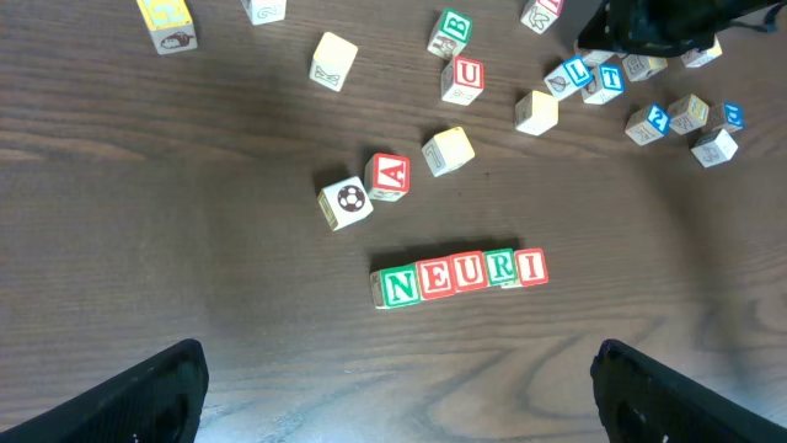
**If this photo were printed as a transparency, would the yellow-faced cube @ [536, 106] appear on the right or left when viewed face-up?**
Right.

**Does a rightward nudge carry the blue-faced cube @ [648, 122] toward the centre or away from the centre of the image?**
Away from the centre.

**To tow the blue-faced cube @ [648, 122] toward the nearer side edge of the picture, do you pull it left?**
No.

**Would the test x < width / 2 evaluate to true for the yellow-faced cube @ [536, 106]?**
No.

